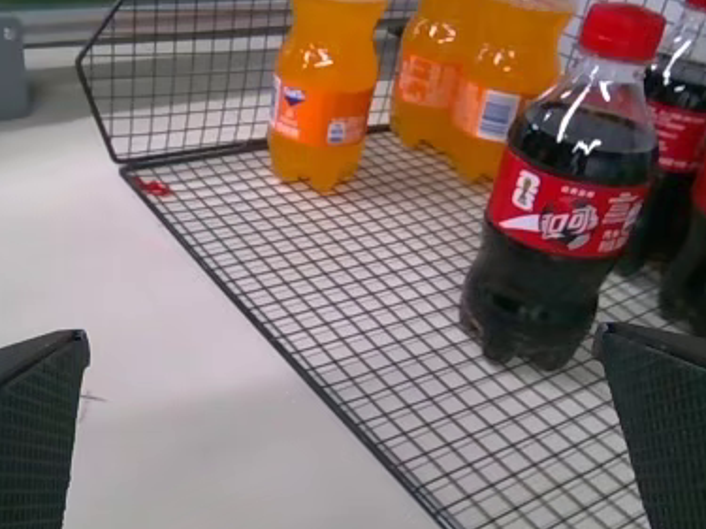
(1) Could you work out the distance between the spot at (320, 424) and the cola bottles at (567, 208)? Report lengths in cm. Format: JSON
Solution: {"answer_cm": 14.4}
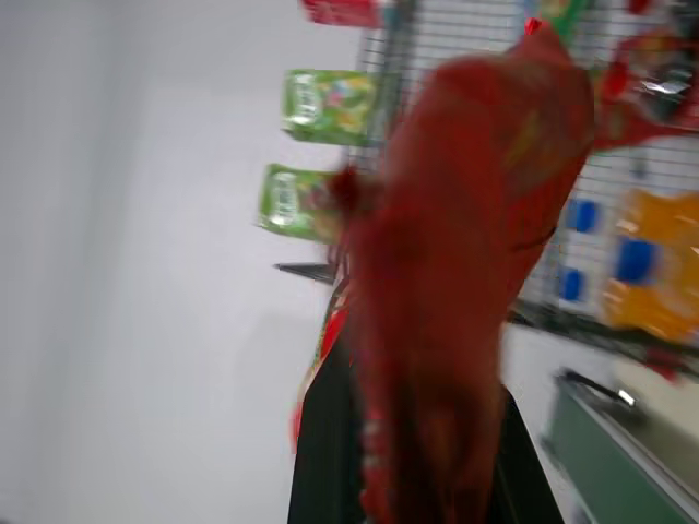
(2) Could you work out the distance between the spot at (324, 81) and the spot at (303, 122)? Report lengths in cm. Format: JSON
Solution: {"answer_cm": 5.6}
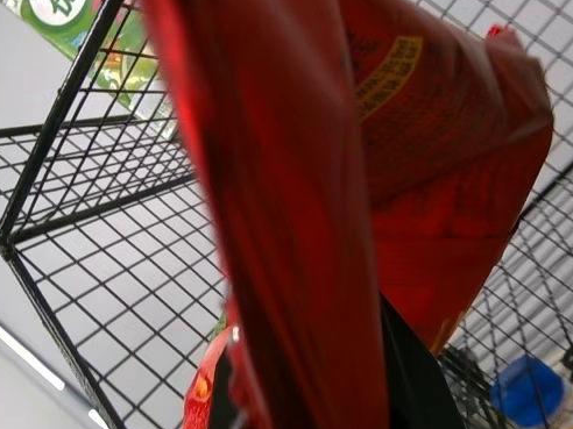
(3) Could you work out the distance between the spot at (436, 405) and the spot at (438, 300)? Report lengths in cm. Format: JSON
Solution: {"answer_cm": 5.9}
